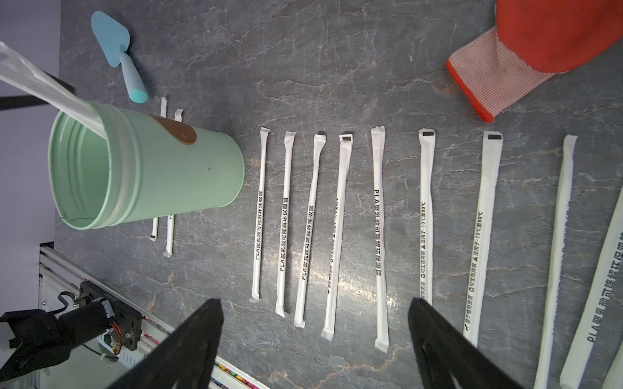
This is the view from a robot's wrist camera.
### What horizontal-and-vertical displacement aligns the gripper with the red glove, in cm? Roughly is fine.
right by 19 and up by 11

### how much further forward from the jaw tips to the red glove
(in cm) Roughly is fine. Digits only.
15

